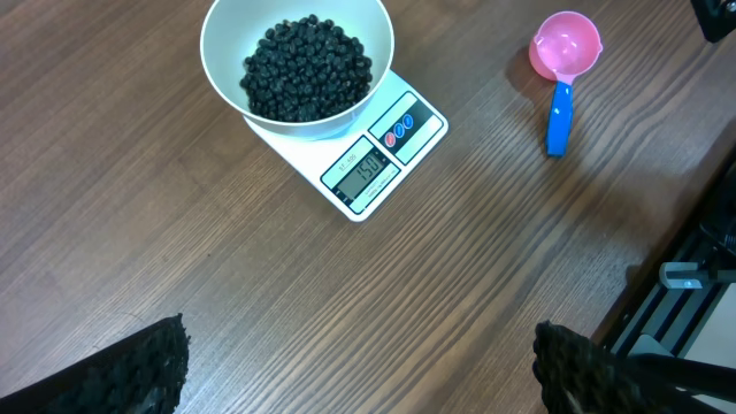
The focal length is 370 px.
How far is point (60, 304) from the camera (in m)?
0.356
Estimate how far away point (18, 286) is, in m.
0.358
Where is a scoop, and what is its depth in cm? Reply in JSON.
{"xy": [566, 47], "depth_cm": 43.4}
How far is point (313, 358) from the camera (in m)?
0.358
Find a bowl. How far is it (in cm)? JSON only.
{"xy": [238, 21], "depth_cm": 35.0}
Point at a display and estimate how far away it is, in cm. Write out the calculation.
Pixel: (363, 173)
Opposite edges: (344, 193), (378, 159)
Span in pixels = sqrt((378 - 344)^2 + (193 - 159)^2) = 48 px
True span ≈ 5.0 cm
Distance from the camera = focal length * true span / span in pixels = 370 * 5.0 / 48 = 38.5 cm
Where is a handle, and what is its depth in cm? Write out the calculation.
Pixel: (560, 113)
Opposite edges: (555, 155), (565, 85)
Span in pixels = sqrt((565 - 555)^2 + (155 - 85)^2) = 71 px
True span ≈ 8.0 cm
Distance from the camera = focal length * true span / span in pixels = 370 * 8.0 / 71 = 41.7 cm
